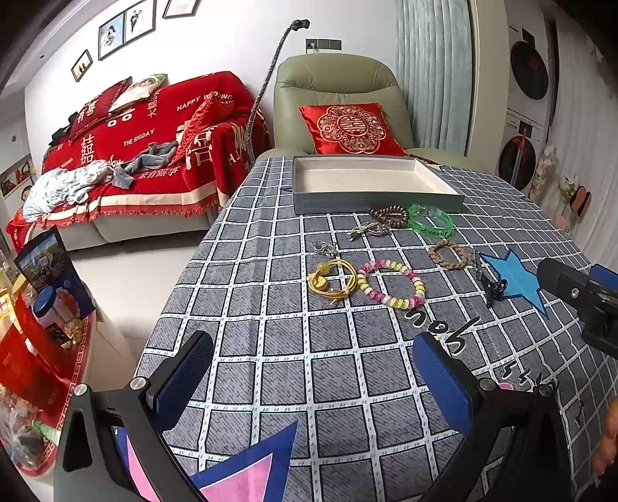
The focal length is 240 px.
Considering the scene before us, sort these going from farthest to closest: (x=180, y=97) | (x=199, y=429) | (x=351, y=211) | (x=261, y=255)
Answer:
(x=180, y=97) > (x=351, y=211) > (x=261, y=255) > (x=199, y=429)

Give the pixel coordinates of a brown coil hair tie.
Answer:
(390,215)

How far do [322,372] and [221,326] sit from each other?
0.102m

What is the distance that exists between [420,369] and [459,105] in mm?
1331

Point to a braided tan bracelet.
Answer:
(448, 255)

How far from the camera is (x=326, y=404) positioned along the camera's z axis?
0.486 ft

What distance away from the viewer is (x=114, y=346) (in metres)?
0.534

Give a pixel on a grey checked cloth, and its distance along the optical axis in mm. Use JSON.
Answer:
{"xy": [290, 340], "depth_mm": 192}

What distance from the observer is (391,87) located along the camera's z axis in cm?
106.6

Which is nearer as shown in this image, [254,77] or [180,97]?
[180,97]

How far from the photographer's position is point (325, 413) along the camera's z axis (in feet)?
0.469

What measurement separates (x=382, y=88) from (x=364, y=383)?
58.17 inches

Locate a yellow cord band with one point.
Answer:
[332, 280]

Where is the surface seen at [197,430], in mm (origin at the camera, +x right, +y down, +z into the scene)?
(-84, 122, 128)

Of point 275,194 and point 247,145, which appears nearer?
point 275,194

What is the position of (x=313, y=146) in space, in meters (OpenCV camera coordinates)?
(0.010, -0.585, 1.082)

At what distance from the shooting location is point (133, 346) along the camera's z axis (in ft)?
2.410

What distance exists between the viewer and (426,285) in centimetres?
23.2

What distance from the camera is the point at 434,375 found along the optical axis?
0.263 feet

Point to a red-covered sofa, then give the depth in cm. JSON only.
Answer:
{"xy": [146, 135], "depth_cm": 119.9}

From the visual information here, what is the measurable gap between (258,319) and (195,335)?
11.8 cm

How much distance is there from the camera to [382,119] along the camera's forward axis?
991 millimetres

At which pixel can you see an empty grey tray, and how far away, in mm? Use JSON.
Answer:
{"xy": [371, 203], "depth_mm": 339}
